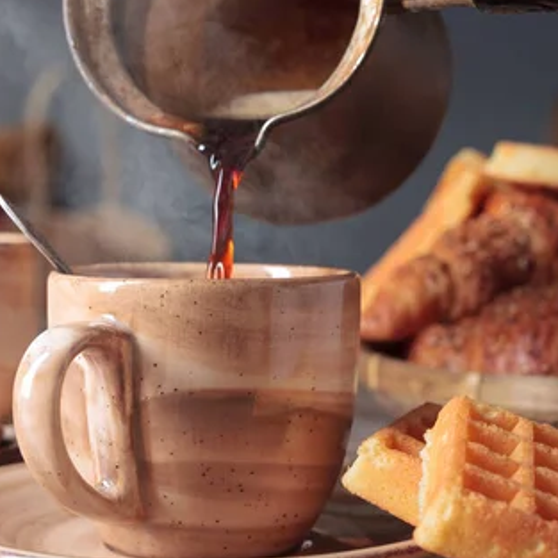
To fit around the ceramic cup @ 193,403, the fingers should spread 9.7cm.
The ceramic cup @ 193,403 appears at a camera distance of 57.5cm.
